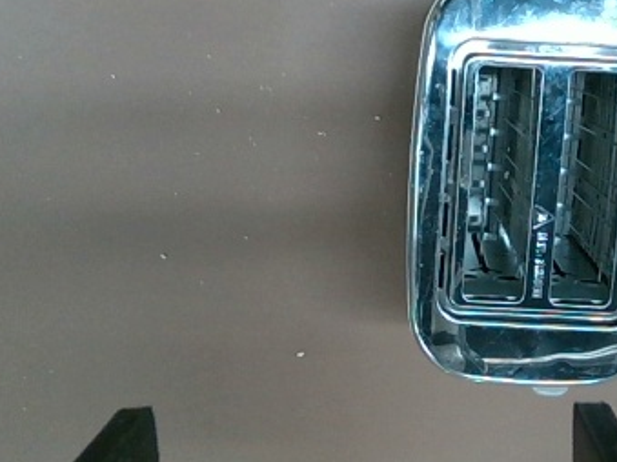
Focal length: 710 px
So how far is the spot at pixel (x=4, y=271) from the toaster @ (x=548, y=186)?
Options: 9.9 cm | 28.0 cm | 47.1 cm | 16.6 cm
47.1 cm
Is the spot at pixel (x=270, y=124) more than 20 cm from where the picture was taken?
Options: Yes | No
Yes
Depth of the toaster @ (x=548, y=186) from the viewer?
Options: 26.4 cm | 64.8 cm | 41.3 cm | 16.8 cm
41.3 cm
